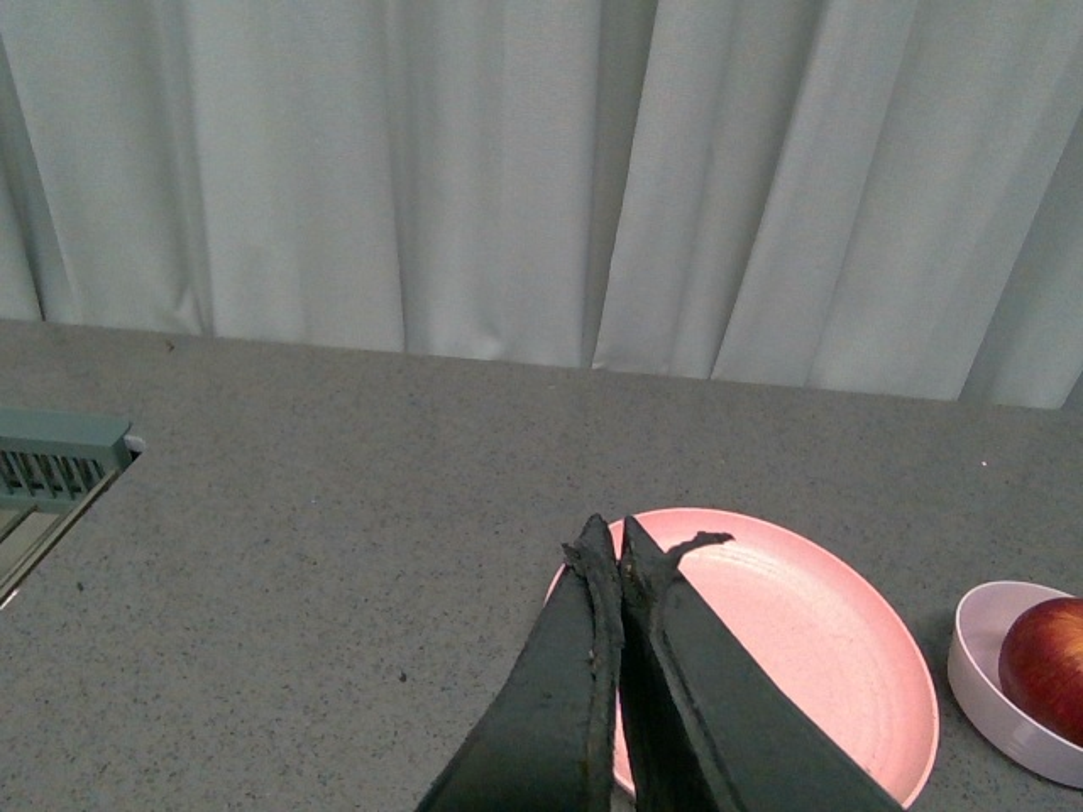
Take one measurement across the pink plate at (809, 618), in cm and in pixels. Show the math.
True size ≈ 19.5 cm
Edge pixels: (698, 510), (935, 746)
Apparent size = √((935 - 698)² + (746 - 510)²) = 334 px
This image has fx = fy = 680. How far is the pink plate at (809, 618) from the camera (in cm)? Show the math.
Distance = focal length · true size / apparent size = 680 · 19.5 / 334 = 39.7 cm
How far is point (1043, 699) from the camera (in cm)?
36.9
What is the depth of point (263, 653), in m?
0.403
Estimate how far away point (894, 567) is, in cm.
49.8
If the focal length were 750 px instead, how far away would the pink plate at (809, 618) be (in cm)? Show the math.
Distance = focal length · true size / apparent size = 750 · 19.5 / 334 = 43.8 cm
